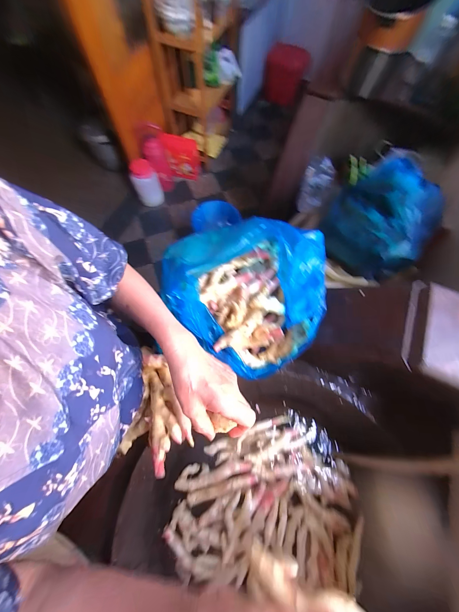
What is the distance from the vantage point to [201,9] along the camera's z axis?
1.462 metres

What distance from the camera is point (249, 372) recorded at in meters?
0.458

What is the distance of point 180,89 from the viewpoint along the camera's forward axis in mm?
1814

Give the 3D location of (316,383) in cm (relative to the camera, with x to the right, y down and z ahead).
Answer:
(20.2, 17.9, 51.3)

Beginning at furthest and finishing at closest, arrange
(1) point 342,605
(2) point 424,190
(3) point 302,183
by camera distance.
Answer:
(3) point 302,183, (2) point 424,190, (1) point 342,605

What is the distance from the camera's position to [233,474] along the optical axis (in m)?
0.504

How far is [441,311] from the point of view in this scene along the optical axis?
35.2 cm

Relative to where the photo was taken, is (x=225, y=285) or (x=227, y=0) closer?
(x=225, y=285)

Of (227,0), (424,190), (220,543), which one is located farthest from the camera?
(227,0)

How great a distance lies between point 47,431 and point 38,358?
0.064m

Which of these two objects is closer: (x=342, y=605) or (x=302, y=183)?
(x=342, y=605)

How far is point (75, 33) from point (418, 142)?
75.32 inches

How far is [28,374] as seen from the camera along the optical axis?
0.183 m

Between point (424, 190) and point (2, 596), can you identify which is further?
point (424, 190)

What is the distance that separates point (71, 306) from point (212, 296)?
259 mm

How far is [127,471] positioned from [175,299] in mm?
357

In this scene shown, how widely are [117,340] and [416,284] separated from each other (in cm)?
47.7

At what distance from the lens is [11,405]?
0.596 ft

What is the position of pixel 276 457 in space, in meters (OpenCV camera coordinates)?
(0.115, 0.370, 0.539)

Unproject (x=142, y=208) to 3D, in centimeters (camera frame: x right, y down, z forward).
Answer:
(-69.9, -78.2, 176.6)

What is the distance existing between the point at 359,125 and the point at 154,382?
1530 mm

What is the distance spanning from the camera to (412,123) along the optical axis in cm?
103.9

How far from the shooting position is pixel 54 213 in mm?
282
